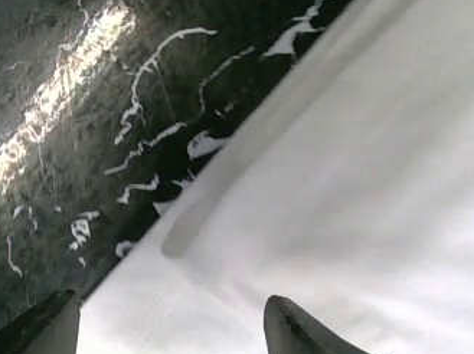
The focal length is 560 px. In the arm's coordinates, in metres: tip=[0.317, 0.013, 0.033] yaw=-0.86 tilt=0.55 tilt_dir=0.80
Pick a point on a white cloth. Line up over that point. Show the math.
White cloth: at (430, 186)
Where the gripper would land: (176, 278)
Gap right in the picture ≈ 0.071 m
Gap up in the picture ≈ 0.031 m
Picture right, in the arm's axes = (cos(yaw), sin(yaw)) = (cos(-0.86), sin(-0.86)) = (0.652, -0.758)
Picture up, in the arm's axes = (-sin(yaw), cos(yaw)) = (0.758, 0.652)
Move = gap right * picture right + gap up * picture up = 0.071 * (0.652, -0.758) + 0.031 * (0.758, 0.652) = (0.070, -0.034) m
Goal = tip + move = (0.317, 0.013) + (0.070, -0.034) = (0.387, -0.021) m
Length of the move = sqrt(0.070^2 + (-0.034)^2) = 0.078 m
Lined up before the move (within 0.02 m)? 0.078 >= 0.02, so no
